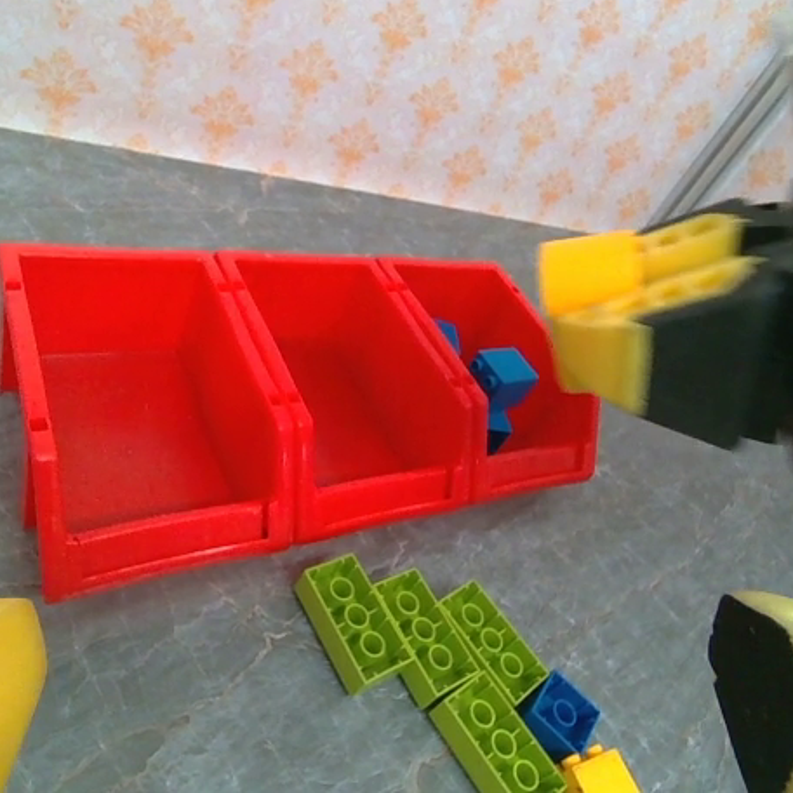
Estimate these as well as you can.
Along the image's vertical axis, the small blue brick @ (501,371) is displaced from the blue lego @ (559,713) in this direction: up.
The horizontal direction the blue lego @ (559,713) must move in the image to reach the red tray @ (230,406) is left.
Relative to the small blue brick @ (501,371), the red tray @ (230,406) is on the left in the image.
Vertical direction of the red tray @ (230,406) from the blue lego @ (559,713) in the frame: up
